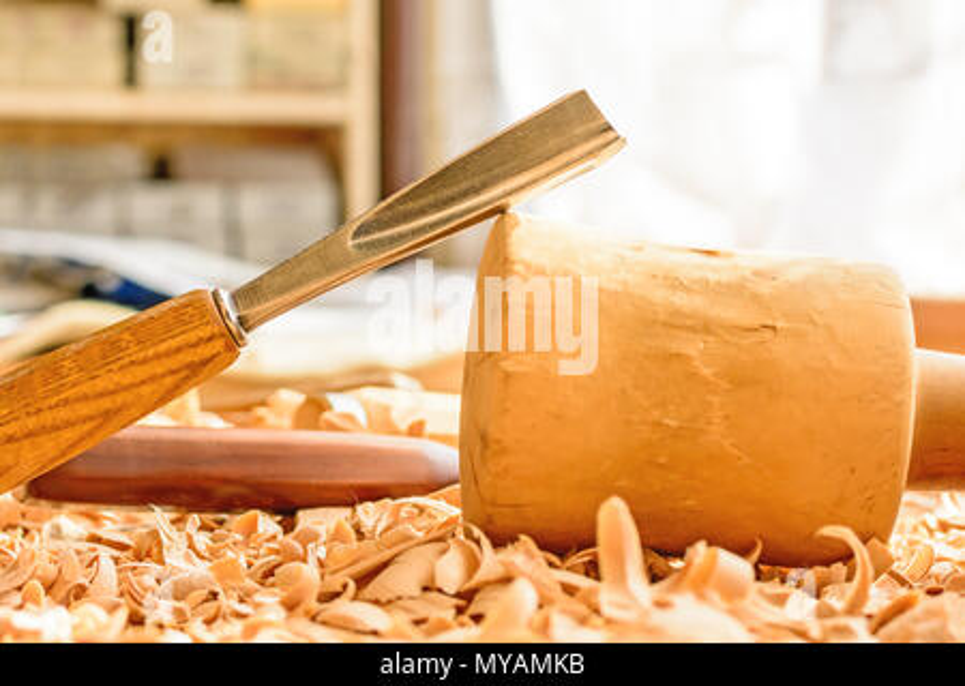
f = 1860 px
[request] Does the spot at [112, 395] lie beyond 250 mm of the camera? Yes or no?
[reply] Yes.
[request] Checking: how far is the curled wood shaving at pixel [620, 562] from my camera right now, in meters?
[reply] 0.431 m.
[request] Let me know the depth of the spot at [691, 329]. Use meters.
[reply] 0.459 m.
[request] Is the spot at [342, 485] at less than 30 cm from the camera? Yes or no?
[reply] No.
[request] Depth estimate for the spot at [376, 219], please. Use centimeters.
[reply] 46.6 cm.
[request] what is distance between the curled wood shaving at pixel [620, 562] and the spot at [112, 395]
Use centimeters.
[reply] 13.5 cm.
